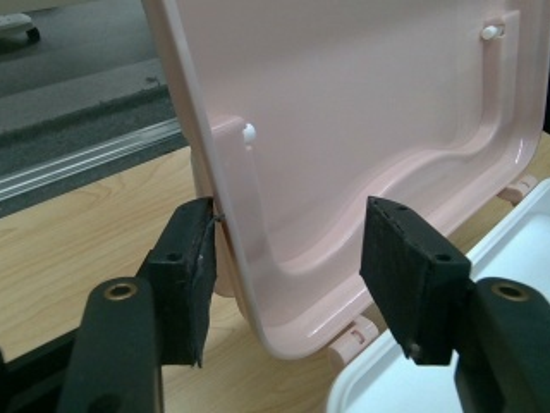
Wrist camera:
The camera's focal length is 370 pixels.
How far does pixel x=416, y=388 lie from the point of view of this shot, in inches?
About 9.3in
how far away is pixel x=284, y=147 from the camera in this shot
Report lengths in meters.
About 0.153m
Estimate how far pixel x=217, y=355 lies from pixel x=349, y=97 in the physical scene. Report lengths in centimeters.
About 18.9cm
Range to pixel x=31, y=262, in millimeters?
About 277mm
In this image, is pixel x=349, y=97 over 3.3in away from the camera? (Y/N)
Y
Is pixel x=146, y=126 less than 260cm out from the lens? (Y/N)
Y
